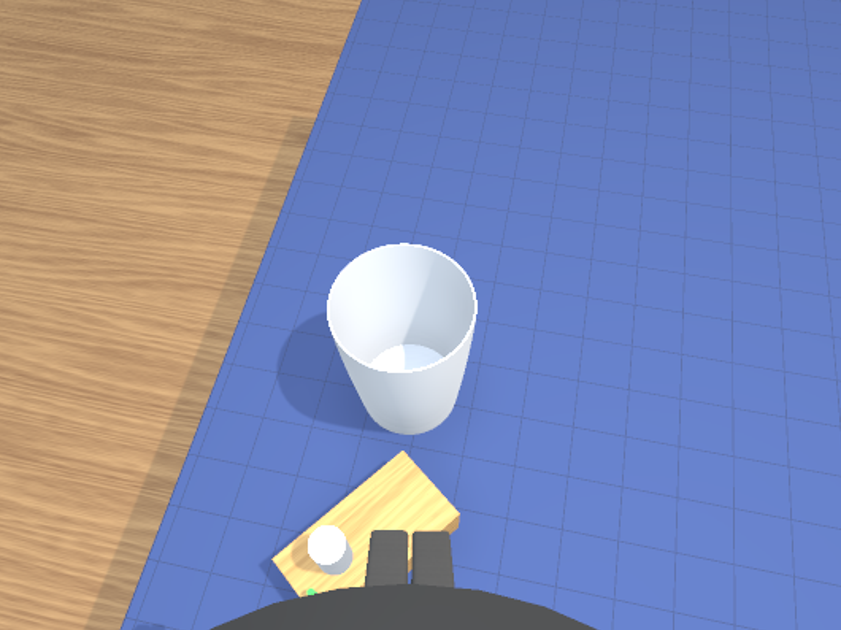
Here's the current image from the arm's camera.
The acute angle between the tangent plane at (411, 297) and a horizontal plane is 86°.
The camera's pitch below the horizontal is 60°.
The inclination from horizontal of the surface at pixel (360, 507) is 0°.
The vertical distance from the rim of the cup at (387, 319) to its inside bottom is 13.0 cm.
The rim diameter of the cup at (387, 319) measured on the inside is 9.5 cm.
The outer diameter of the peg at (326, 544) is 2.4 cm.
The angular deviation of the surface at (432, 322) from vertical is 5°.
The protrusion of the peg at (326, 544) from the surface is 4.1 cm.
